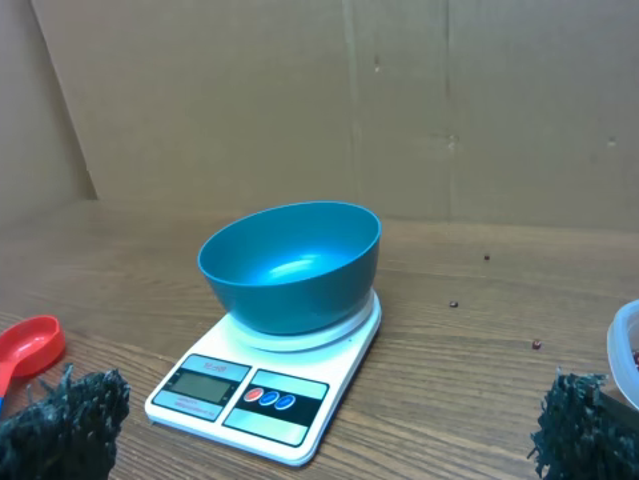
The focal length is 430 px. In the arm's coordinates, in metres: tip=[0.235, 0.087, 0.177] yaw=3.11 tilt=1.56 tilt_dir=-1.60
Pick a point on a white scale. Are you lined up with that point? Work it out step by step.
White scale: at (265, 380)
Going straight down, the gripper lands: below the image
Error right in the image ≈ -0.082 m
Error up in the image ≈ 0.197 m
Image right, in the arm's axes = (cos(yaw), sin(yaw)) = (cos(3.11), sin(3.11)) = (-1.000, 0.032)
Image up, in the arm's axes = (-sin(yaw), cos(yaw)) = (-0.032, -1.000)
Move = error right × image right + error up × image up = -0.082 × (-1.000, 0.032) + 0.197 × (-0.032, -1.000) = (0.076, -0.200) m
Target = tip + move = (0.235, 0.087) + (0.076, -0.200) = (0.311, -0.113) m
Length of the move = √(0.076² + (-0.200)²) = 0.214 m
Lined up (within 0.02 m)? 0.214 ≥ 0.02, so no
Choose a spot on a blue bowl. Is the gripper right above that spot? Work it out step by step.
Blue bowl: at (292, 264)
Going straight down, the gripper lands: below the image
Error right in the image ≈ -0.072 m
Error up in the image ≈ 0.344 m
Image right, in the arm's axes = (cos(yaw), sin(yaw)) = (cos(3.11), sin(3.11)) = (-1.000, 0.032)
Image up, in the arm's axes = (-sin(yaw), cos(yaw)) = (-0.032, -1.000)
Move = error right × image right + error up × image up = -0.072 × (-1.000, 0.032) + 0.344 × (-0.032, -1.000) = (0.061, -0.346) m
Target = tip + move = (0.235, 0.087) + (0.061, -0.346) = (0.296, -0.259) m
Length of the move = √(0.061² + (-0.346)²) = 0.351 m
Lined up (within 0.02 m)? 0.351 ≥ 0.02, so no
